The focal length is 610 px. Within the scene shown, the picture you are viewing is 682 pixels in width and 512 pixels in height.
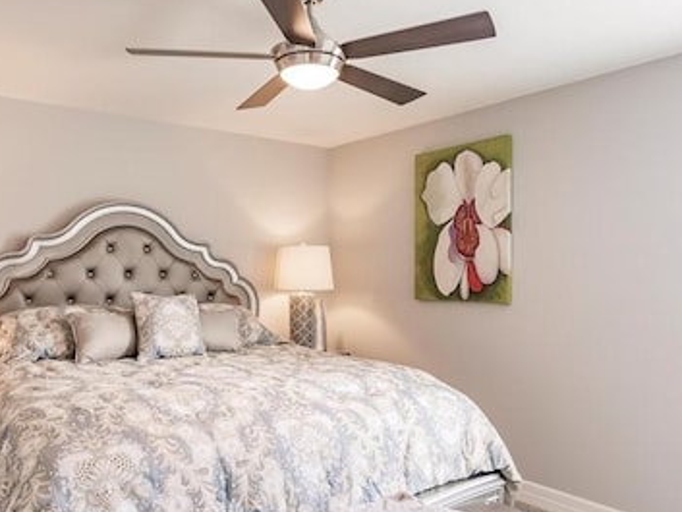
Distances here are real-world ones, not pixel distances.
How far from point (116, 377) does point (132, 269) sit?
1399 mm

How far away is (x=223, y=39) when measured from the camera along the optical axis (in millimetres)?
2677

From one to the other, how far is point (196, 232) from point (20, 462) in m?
2.63

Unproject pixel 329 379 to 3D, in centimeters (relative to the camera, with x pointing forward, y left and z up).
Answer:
(244, 5, -50)

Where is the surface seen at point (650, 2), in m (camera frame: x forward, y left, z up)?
(2.47, -1.16, 0.95)

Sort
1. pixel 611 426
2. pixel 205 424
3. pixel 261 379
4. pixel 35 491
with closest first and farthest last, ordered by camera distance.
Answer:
pixel 35 491 < pixel 205 424 < pixel 261 379 < pixel 611 426

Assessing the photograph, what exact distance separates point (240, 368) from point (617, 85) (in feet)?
7.60

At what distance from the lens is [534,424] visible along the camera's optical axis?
11.3 feet

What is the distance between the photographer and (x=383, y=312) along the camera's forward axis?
4.40 m

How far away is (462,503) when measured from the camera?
95.7 inches

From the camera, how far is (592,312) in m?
3.24

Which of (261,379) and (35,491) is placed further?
(261,379)

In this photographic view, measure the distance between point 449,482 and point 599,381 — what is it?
1.19m

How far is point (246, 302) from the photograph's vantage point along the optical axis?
4.21 metres

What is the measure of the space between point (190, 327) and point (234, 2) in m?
1.63

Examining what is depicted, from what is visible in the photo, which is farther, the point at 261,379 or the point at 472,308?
the point at 472,308

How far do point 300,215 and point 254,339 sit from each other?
141cm

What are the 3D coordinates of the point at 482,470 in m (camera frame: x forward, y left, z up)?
(2.55, -0.59, -0.90)

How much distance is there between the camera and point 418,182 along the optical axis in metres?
4.13

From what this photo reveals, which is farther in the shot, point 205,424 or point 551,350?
point 551,350

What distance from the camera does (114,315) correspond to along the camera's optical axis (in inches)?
123

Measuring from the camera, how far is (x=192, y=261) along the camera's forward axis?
4007mm

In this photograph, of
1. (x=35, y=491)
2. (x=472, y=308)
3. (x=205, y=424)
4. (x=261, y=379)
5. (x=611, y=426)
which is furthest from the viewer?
(x=472, y=308)
